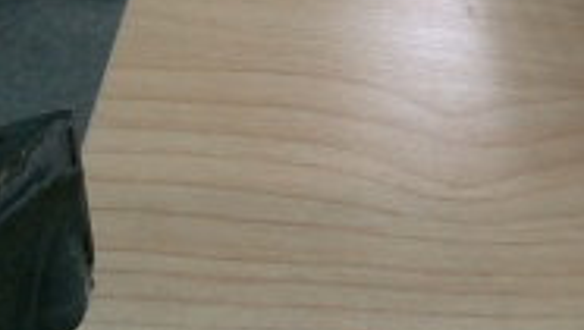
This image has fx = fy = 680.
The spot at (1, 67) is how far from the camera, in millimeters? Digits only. 1132
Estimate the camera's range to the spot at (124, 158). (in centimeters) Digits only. 16.1
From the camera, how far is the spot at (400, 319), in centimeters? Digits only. 13.8
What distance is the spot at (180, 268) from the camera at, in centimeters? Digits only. 14.2
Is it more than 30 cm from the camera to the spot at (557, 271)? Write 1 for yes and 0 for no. 0
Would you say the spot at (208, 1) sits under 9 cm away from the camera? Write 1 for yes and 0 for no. 0
